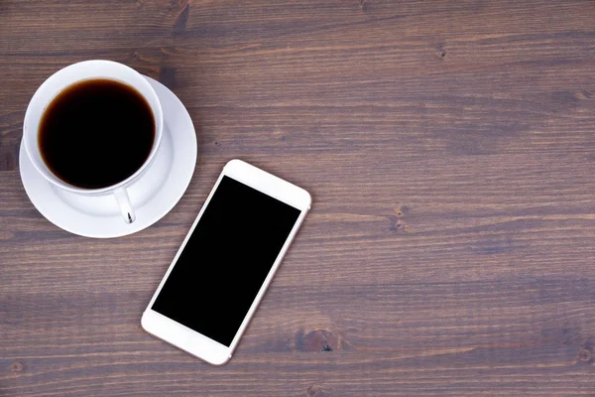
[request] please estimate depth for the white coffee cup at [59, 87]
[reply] 0.70 meters
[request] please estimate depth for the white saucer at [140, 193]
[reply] 0.72 meters
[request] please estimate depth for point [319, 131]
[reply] 0.75 meters
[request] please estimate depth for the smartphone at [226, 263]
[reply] 0.73 meters
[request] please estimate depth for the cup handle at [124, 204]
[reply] 0.68 meters
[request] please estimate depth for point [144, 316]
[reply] 0.73 meters
